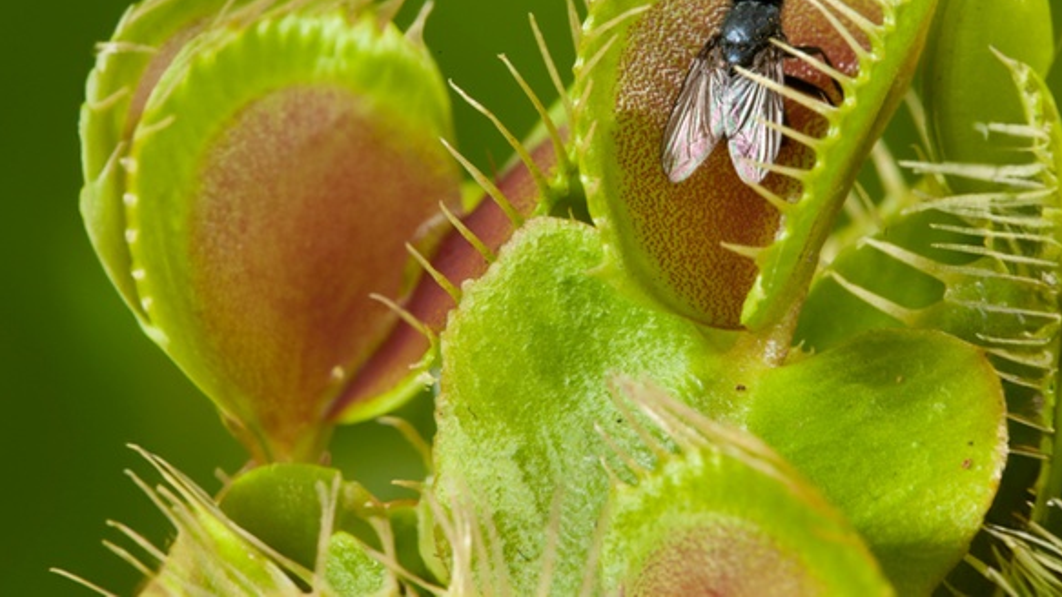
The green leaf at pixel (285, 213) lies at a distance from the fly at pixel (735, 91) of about 21 mm.
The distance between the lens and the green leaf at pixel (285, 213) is 94 mm.
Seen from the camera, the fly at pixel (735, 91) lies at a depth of 81 mm.
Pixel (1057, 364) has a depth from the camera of 83 mm.
